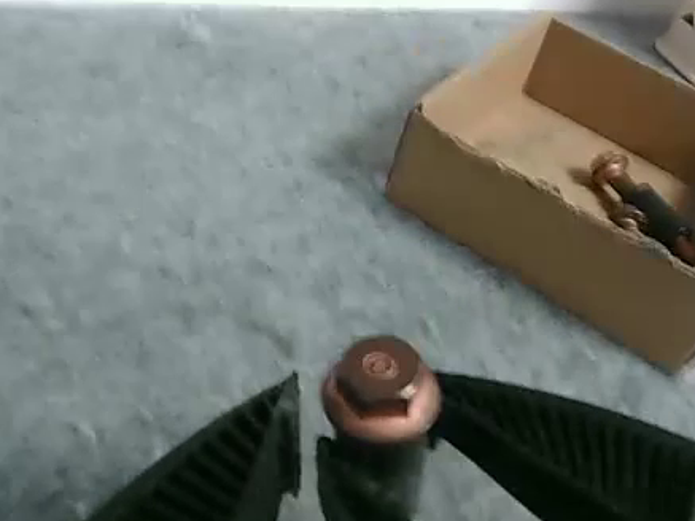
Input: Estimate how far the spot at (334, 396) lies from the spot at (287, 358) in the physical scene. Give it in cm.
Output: 14.7 cm
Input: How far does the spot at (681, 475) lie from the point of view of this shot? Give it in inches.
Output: 4.5 in
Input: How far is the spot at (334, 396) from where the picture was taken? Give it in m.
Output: 0.116 m
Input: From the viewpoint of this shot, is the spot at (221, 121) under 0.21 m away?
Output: no
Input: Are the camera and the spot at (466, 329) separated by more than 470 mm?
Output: no
